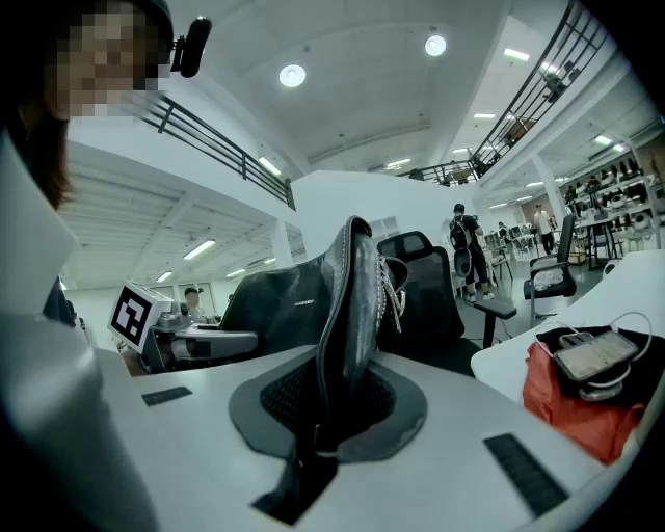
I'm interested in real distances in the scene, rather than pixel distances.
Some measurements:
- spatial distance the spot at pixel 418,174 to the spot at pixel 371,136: 2.10 m
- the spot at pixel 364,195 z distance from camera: 3.12 m
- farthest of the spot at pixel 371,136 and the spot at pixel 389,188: the spot at pixel 371,136
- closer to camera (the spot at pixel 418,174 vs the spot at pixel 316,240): the spot at pixel 316,240
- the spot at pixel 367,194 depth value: 3.10 m
